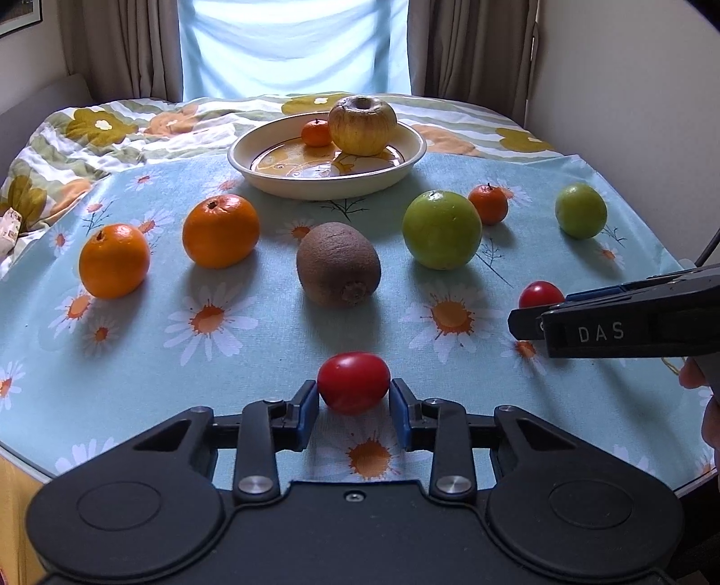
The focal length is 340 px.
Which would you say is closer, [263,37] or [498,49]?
[498,49]

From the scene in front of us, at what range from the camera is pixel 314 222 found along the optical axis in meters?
0.265

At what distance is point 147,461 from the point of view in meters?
0.062

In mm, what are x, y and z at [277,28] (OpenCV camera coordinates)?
(-355, -1307, 1102)

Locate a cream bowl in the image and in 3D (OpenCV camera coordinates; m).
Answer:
[324, 180], at (-0.023, -0.101, 0.243)

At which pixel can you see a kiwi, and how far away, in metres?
[339, 264], 0.185 metres

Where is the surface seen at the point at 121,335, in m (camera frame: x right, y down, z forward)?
(-0.160, 0.016, 0.190)

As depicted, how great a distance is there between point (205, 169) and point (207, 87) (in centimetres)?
145.9

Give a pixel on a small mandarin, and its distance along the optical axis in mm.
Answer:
(316, 133), 336 mm

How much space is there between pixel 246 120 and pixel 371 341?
103.6cm

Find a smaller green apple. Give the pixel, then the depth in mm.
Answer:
[581, 210], 240 mm

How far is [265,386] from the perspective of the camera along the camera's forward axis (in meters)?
0.172

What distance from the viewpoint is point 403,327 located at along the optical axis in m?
0.198

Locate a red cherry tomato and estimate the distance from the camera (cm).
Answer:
(353, 383), 14.0 cm

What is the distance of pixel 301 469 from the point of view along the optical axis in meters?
0.143

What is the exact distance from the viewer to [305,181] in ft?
0.799

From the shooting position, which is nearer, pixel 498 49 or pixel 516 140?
pixel 516 140

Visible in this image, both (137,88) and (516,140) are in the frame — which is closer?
(516,140)

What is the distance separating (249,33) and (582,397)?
176.1 cm

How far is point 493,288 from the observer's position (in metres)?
0.220

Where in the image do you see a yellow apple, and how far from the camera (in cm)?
[362, 125], 29.1 cm

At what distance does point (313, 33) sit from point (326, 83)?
0.908 ft

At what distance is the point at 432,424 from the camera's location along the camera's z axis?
0.102 metres
